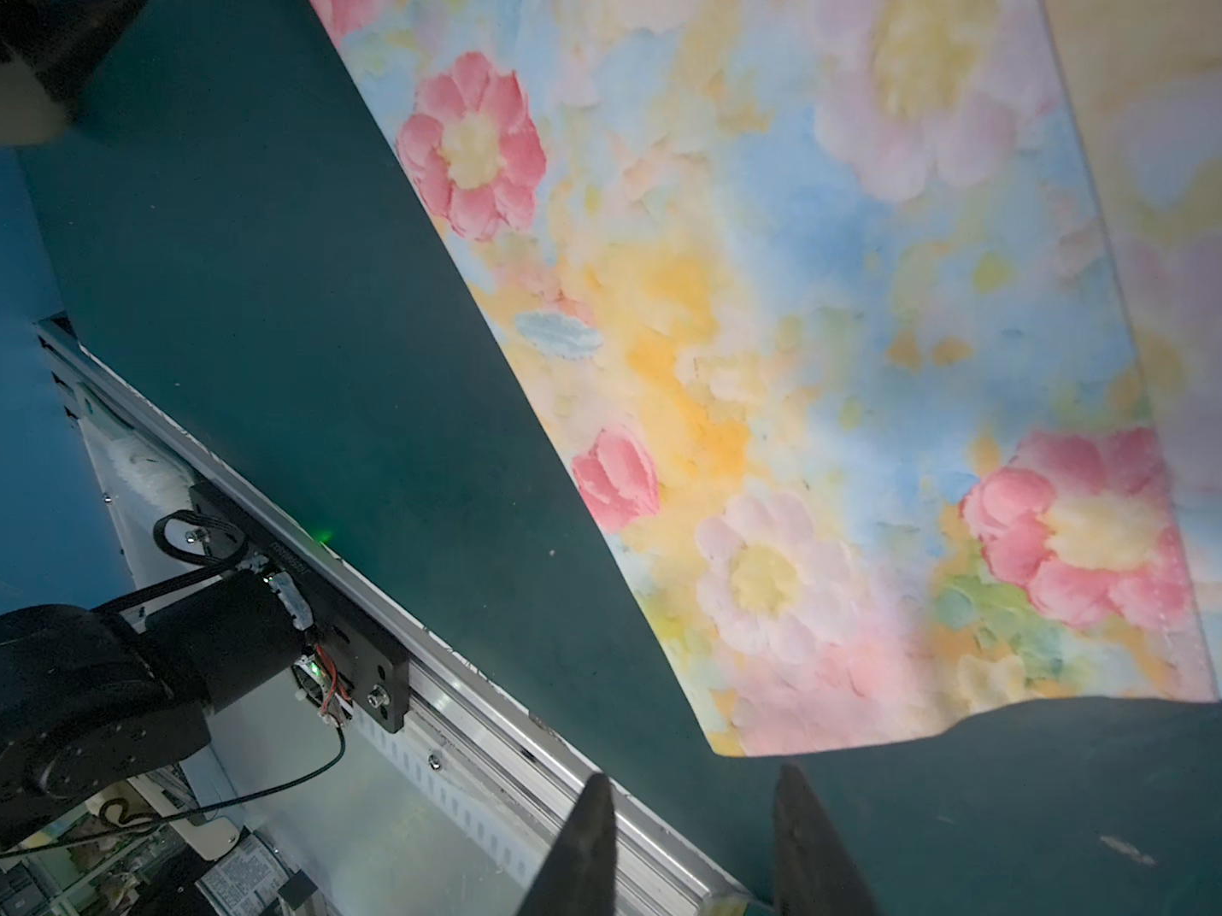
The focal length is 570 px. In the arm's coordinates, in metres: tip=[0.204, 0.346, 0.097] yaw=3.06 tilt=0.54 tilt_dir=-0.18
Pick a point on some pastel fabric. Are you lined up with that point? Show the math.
Pastel fabric: at (995, 429)
Going straight down, the gripper lands at: (828, 562)
Gap right in the picture ≈ 0.033 m
Gap up in the picture ≈ 0.042 m
Picture right, in the arm's axes = (cos(yaw), sin(yaw)) = (cos(3.06), sin(3.06)) = (-0.997, 0.082)
Picture up, in the arm's axes = (-sin(yaw), cos(yaw)) = (-0.082, -0.997)
Move = gap right × picture right + gap up × picture up = 0.033 × (-0.997, 0.082) + 0.042 × (-0.082, -0.997) = (-0.036, -0.039) m
Target = tip + move = (0.204, 0.346) + (-0.036, -0.039) = (0.168, 0.307) m
Distance to move = √((-0.036)² + (-0.039)²) = 0.053 m
Lined up (within 0.02 m)? 0.053 ≥ 0.02, so no
